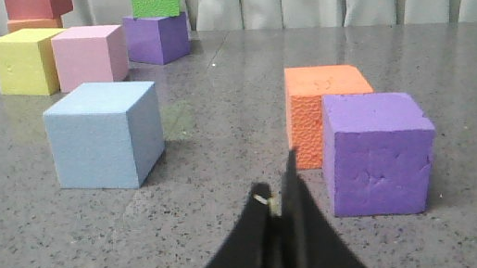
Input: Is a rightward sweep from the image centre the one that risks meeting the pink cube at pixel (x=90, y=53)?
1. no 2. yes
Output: 1
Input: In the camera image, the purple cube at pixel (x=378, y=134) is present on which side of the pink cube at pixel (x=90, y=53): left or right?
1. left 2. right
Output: 2
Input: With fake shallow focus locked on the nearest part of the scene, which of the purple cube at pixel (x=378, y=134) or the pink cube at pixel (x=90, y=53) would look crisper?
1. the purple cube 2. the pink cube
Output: 1
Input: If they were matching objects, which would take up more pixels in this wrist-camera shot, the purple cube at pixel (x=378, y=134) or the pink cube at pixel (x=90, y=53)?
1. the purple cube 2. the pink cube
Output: 1
